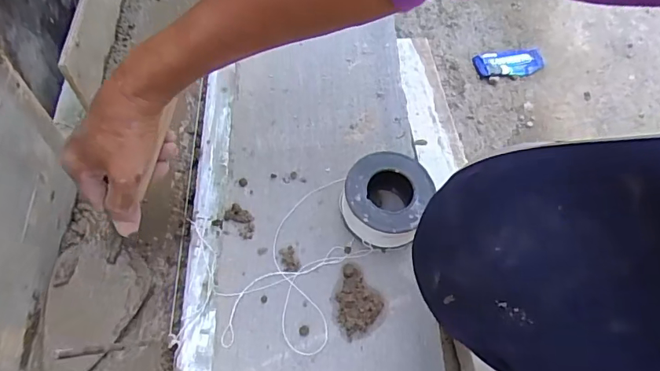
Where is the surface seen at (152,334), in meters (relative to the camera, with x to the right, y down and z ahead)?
(-0.166, 0.139, 0.437)

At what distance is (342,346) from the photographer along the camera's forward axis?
404 mm

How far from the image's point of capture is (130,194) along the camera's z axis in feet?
1.290

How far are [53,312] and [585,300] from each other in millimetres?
432

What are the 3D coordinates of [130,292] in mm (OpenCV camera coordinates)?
(-190, 102, 443)

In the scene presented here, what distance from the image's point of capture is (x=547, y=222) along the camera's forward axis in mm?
234

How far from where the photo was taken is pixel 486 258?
0.792 ft

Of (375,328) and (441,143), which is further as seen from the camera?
(441,143)

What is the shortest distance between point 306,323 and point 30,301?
0.254 m

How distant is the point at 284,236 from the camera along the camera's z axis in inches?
17.73

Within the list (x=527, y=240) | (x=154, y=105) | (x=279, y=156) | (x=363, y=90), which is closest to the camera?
(x=527, y=240)

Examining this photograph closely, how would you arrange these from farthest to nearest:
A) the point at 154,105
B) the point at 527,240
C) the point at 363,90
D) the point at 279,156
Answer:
the point at 363,90 → the point at 279,156 → the point at 154,105 → the point at 527,240

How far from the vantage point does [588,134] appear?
25.58 inches

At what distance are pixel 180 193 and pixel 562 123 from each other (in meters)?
0.518

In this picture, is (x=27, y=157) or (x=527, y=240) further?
(x=27, y=157)

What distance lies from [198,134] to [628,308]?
46.3cm

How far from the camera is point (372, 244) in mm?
448

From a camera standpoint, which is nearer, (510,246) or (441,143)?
(510,246)

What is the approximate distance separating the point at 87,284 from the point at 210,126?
208 millimetres

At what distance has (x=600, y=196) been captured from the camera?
0.244 m

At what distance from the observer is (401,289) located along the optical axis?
1.417ft

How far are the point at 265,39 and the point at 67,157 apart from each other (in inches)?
7.46

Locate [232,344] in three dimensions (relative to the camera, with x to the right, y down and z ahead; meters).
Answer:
(-0.083, 0.137, 0.402)
